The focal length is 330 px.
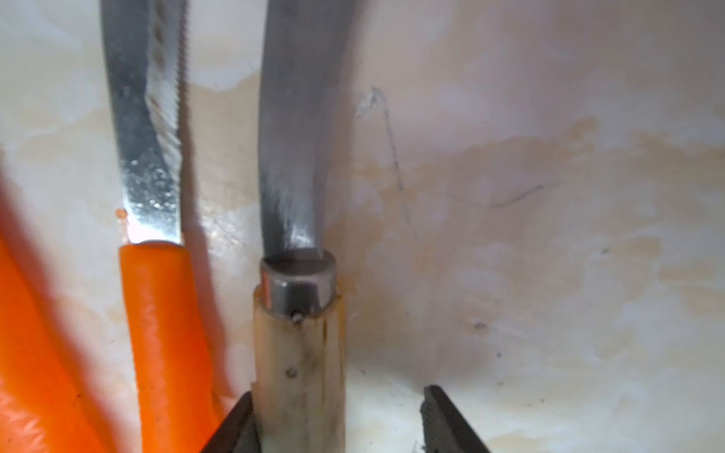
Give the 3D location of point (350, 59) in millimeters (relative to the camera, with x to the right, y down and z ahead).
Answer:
(-3, -32, 68)

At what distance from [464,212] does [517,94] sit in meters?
0.03

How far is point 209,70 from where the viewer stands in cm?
6.7

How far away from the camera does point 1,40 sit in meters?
0.06

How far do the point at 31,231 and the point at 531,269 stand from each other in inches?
4.98

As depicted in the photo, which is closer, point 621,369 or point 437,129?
point 437,129

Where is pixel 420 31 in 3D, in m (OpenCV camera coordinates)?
(0.012, -0.037, 0.068)

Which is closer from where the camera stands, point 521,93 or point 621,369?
point 521,93

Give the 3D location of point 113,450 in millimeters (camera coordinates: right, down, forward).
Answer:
(-81, 68, 103)

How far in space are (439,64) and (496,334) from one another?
0.227 feet

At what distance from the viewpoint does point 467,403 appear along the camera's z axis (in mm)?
105

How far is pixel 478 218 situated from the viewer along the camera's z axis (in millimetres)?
83

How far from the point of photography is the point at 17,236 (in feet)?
0.25

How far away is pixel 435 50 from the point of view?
69mm

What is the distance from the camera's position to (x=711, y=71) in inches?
2.95

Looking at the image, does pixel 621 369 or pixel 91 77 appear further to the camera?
pixel 621 369

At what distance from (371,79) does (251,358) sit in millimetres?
77

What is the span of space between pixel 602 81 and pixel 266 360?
93 mm

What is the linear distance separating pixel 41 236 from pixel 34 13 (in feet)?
0.15

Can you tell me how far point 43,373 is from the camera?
84 millimetres

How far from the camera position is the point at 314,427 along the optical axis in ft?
0.25
